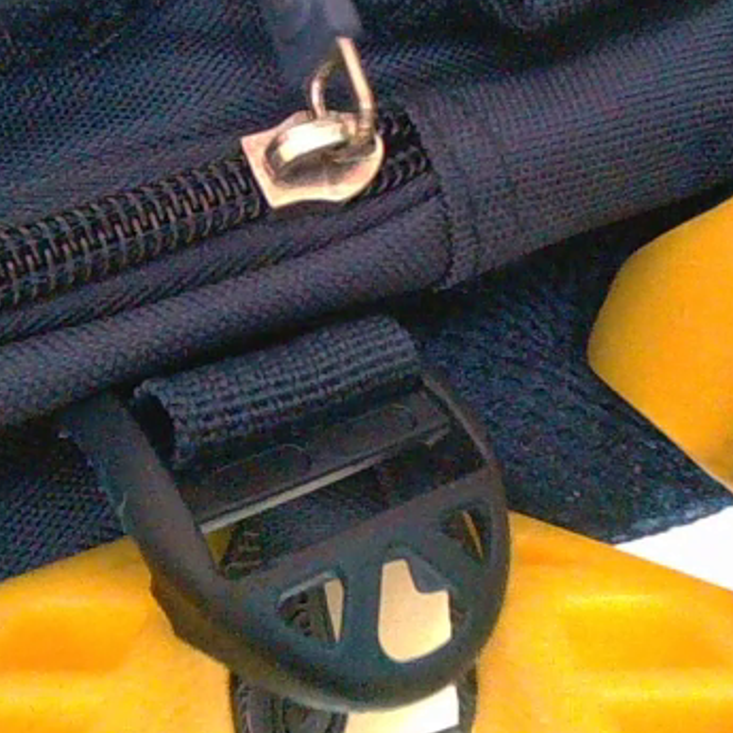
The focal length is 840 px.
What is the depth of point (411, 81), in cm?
9.2
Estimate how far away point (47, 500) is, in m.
0.09
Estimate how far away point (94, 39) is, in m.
0.09
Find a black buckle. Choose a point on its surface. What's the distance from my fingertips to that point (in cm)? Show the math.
Where the fingertips would meet: at (352, 549), depth ≈ 9.4 cm
Black buckle: at (445, 523), depth ≈ 7.1 cm
Forward = object depth − fingertip depth = 7.1 − 9.4 = -2.3 cm
Right of the fingertips ≈ 0.8 cm
Down from the fingertips ≈ -1.0 cm
Distance = √(forward² + right² + down²) = √((-2.3)² + 0.8² + (-1.0)²) = 2.6 cm
